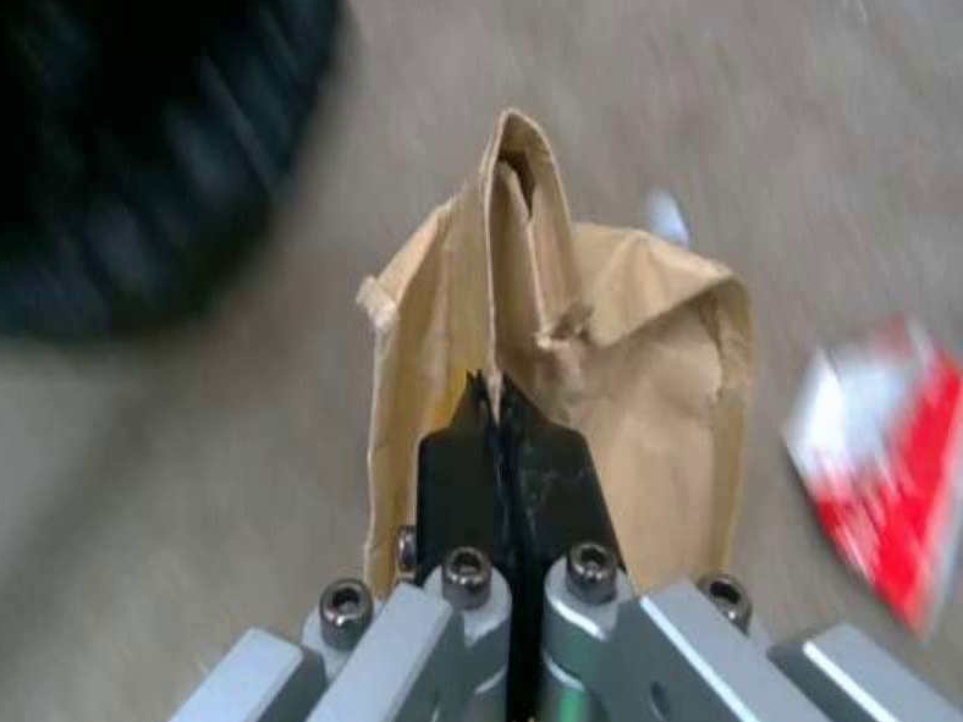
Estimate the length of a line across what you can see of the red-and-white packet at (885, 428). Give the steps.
True size ~ 17.6 cm
Edge pixels: (853, 566), (910, 321)
Apparent size = sqrt((910 - 853)**2 + (566 - 321)**2) = 252 px
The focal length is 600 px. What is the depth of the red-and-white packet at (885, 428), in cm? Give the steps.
Depth = focal length * true size / apparent size = 600 * 17.6 / 252 = 41.9 cm
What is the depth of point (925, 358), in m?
0.43
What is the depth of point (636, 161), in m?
0.55
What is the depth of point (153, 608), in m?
0.43
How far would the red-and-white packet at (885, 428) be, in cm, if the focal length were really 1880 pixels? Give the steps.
Depth = focal length * true size / apparent size = 1880 * 17.6 / 252 = 131.3 cm
